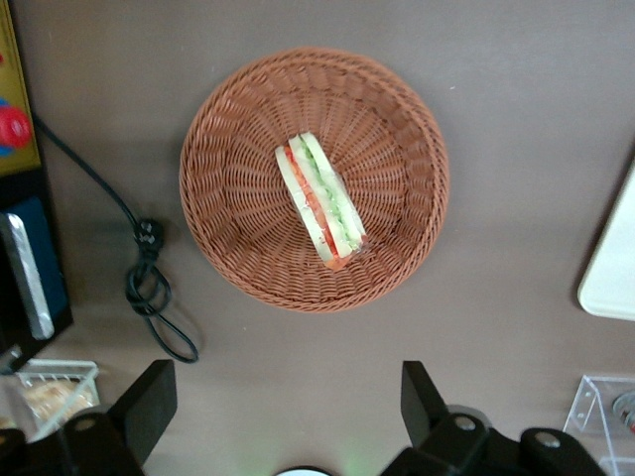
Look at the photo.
What translation vector, in inches, points from the camera to the sandwich? Axes: x right, y down, z forward.
[0.0, -1.7, 15.2]
